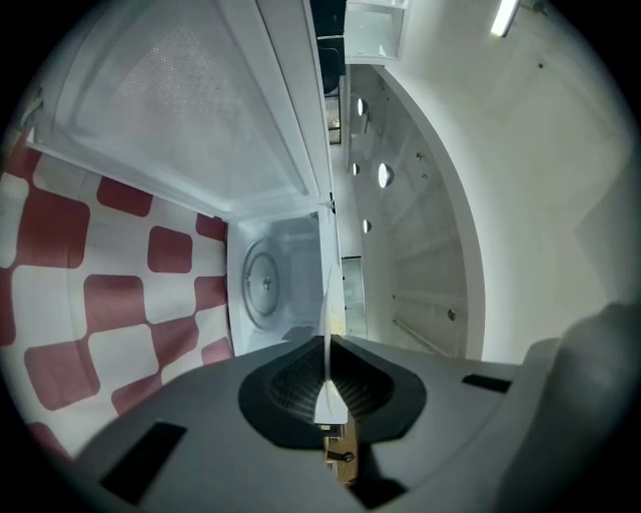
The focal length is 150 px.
distance camera pixel (437, 303)
(1) 2.143 m (2) 3.040 m
=> (2)
Does pixel (283, 310) or the bare turntable seen at (262, 284) sit farther from the camera?
(1) the bare turntable seen at (262, 284) (2) pixel (283, 310)
=> (2)
Report the depth value at pixel (237, 242).
(1) 0.299 m (2) 0.610 m (3) 0.427 m
=> (1)
